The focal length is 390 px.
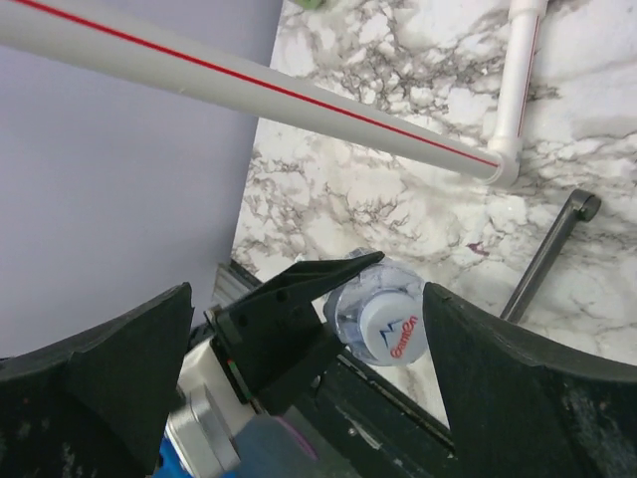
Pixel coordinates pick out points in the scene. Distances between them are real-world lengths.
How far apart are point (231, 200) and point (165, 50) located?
0.702 meters

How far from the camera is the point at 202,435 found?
20.2cm

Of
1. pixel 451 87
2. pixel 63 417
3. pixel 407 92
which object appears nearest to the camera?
pixel 63 417

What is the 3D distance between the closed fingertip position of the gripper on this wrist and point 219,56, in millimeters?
113

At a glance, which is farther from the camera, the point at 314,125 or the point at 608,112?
the point at 608,112

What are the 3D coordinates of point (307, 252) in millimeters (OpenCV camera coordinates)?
(-24, 18, 659)

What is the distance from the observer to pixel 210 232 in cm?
84.1

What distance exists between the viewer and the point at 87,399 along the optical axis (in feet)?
0.268

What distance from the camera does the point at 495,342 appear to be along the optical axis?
0.088m

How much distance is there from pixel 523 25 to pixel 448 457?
473mm

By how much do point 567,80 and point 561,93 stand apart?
0.48 inches

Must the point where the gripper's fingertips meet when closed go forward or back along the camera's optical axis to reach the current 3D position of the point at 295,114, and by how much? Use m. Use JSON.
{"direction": "forward", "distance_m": 0.059}

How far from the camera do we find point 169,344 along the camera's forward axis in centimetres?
12.5

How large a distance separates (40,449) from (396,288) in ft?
0.500

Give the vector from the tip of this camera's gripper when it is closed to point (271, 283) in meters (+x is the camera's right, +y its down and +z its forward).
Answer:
(-0.032, 0.012, 0.143)

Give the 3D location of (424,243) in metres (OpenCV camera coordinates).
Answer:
(0.128, 0.002, 0.487)

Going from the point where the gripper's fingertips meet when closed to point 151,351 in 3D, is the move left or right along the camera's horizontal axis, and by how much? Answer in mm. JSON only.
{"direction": "left", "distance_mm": 44}

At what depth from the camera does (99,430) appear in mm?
86

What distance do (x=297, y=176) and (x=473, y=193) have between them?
331mm

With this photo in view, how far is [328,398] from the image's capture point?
0.604 metres

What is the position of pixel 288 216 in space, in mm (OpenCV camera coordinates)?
(-60, -45, 702)

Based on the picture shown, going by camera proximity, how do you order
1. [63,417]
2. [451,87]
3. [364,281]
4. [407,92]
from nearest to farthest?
[63,417], [364,281], [451,87], [407,92]

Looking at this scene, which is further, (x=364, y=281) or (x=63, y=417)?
(x=364, y=281)

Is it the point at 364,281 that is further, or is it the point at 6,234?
the point at 6,234

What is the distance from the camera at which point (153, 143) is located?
714mm

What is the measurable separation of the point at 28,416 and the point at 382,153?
1.700 ft

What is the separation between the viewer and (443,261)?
18.37 inches
